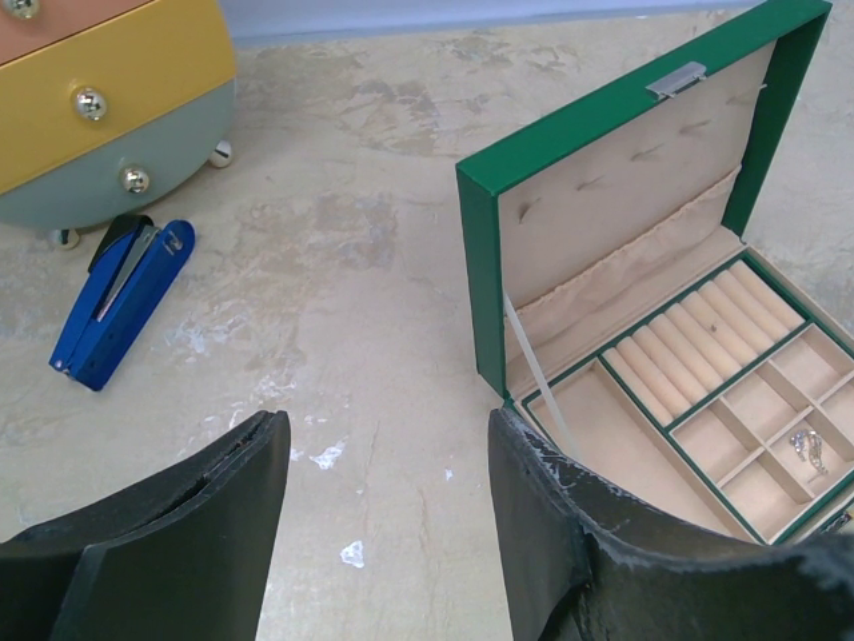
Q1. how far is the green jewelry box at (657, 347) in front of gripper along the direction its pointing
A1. About 17.3 cm

